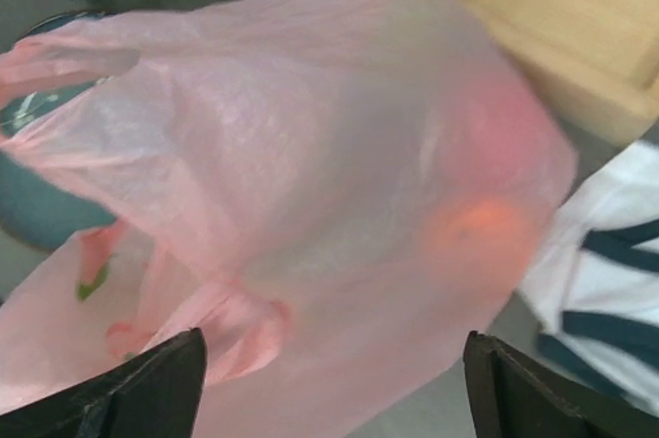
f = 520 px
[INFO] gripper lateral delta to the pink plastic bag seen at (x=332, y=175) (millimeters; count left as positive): 4
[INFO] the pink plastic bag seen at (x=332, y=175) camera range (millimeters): 279
